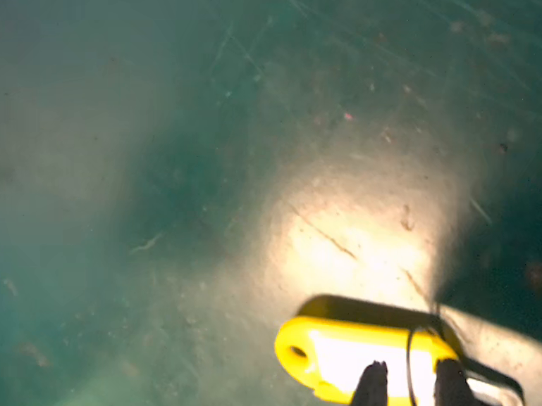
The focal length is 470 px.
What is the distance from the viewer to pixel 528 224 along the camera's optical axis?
0.09 m

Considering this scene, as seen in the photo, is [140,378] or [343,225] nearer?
[343,225]

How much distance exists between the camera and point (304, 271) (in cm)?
12.9

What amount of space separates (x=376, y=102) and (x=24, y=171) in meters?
0.12

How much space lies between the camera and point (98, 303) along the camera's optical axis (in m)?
0.18

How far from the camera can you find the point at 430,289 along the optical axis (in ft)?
0.36

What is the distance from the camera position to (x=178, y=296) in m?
0.16

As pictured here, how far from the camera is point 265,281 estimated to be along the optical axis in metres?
0.14

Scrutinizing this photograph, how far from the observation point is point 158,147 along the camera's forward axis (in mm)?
144

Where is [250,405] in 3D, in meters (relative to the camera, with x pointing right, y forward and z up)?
(-0.003, 0.155, -0.053)

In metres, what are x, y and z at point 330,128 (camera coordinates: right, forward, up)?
(0.014, 0.112, 0.017)

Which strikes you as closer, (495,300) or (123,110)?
(495,300)

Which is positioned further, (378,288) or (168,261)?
(168,261)

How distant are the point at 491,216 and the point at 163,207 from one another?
0.09 m

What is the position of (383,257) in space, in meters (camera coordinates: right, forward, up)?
(0.027, 0.115, -0.012)

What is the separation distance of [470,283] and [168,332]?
0.10 m

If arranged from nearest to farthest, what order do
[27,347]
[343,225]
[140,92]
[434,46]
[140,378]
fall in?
[434,46] → [343,225] → [140,92] → [140,378] → [27,347]

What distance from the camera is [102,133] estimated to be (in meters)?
0.15

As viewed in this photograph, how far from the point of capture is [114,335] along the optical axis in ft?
0.58

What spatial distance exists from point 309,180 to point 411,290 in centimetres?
3.5

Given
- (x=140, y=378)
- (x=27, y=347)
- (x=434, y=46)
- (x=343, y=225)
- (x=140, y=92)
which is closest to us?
(x=434, y=46)

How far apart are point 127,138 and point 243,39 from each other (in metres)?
0.05
